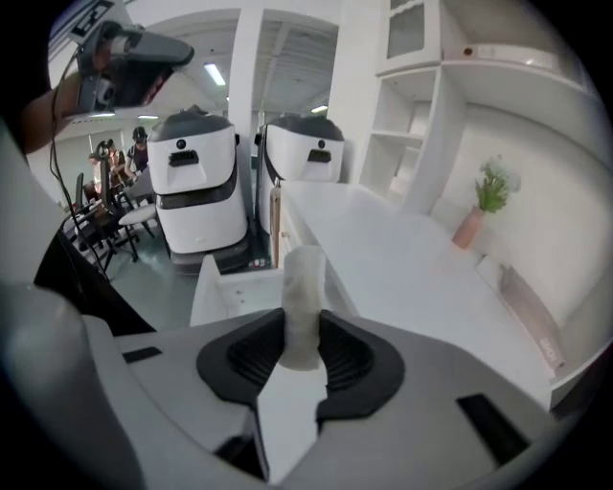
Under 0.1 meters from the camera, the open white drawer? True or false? False.
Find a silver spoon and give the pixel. I don't see the silver spoon anywhere in the frame.
